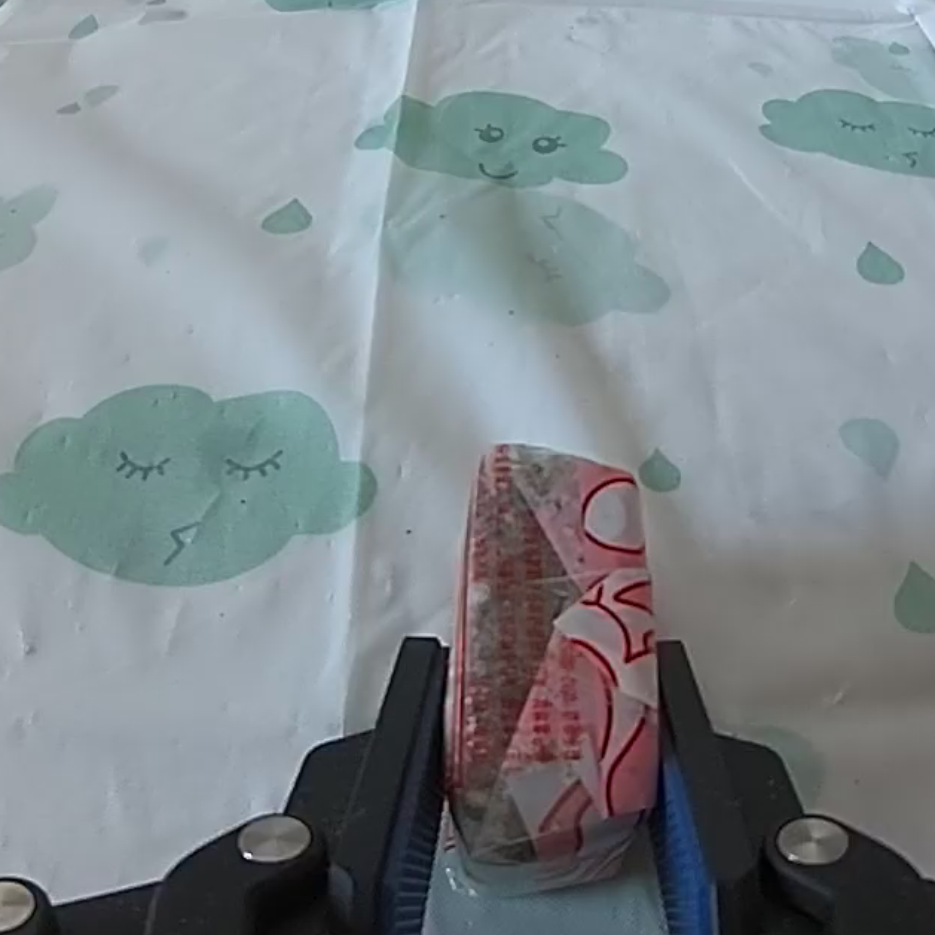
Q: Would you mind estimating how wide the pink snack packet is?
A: Approximately 23 mm.
